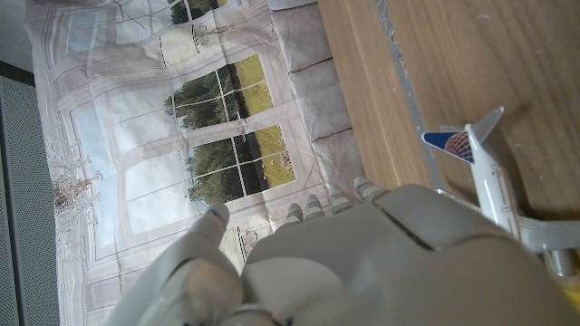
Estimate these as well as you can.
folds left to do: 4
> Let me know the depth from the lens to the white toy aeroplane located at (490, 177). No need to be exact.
Somewhere near 138 millimeters.
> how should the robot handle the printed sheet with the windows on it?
pinch it gently by an edge and lift slowly so it doesn't tear or crease more.
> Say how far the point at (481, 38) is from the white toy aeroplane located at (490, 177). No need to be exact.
My estimate is 90 millimeters.
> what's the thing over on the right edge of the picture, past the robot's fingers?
a white model plane
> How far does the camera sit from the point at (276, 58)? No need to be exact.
I'd estimate 550 millimeters.
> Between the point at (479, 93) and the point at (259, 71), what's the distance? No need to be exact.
They're about 492 millimeters apart.
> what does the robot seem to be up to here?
maybe reaching over the printed sheet
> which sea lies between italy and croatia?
the adriatic sea lies between italy and croatia.
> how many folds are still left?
4 folds
